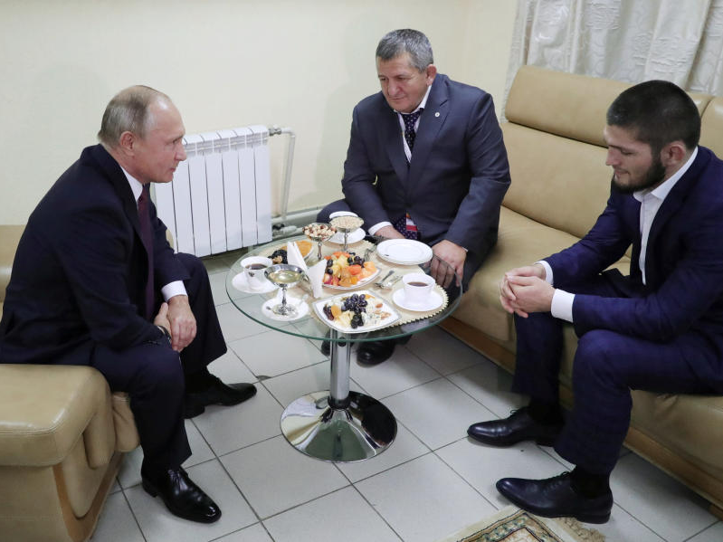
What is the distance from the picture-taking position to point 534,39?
360cm

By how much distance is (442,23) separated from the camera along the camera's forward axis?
397cm

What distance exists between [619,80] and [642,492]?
1953 mm

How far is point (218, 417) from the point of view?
255 cm

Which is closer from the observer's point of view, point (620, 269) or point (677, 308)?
point (677, 308)

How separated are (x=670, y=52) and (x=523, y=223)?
988 mm

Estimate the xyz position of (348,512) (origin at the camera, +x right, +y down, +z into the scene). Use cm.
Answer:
(-4, 74, 214)

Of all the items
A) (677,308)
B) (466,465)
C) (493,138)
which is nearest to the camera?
(677,308)

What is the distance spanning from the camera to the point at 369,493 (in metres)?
2.22

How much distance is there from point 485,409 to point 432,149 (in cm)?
104

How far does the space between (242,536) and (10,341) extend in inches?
34.1

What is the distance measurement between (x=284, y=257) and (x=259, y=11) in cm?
158

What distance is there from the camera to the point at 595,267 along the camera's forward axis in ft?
7.97

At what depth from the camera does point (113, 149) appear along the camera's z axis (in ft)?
6.45

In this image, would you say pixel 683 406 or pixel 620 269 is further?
pixel 620 269

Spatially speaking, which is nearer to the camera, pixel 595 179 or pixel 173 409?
pixel 173 409

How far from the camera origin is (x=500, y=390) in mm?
2759

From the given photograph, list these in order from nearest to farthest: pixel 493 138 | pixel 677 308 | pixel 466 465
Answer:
pixel 677 308 < pixel 466 465 < pixel 493 138

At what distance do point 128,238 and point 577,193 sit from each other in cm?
193

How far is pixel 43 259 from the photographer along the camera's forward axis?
73.0 inches

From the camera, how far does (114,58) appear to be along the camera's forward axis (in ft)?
10.0

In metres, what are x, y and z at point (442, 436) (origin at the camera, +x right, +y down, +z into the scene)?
(0.29, 0.59, 2.49)

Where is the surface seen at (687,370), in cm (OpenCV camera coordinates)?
(94, 29, 199)
